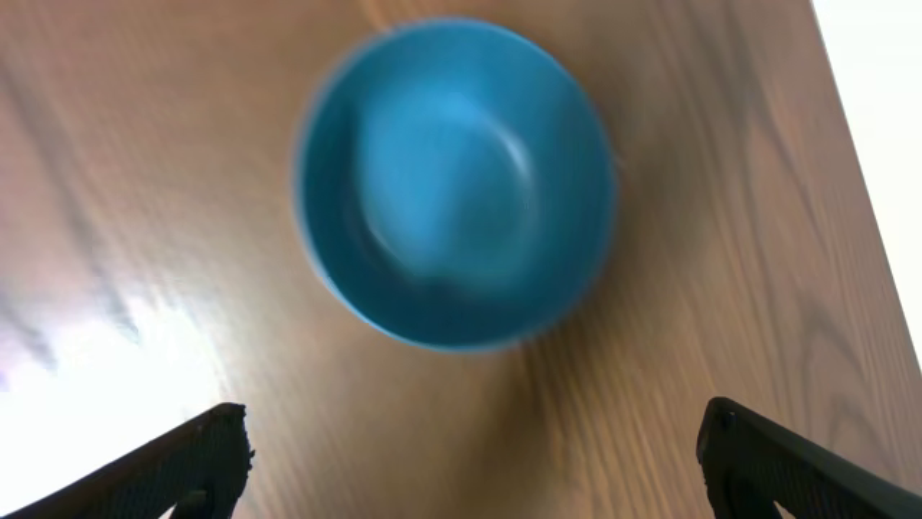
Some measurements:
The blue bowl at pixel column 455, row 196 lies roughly twenty-two centimetres from the fingertips.
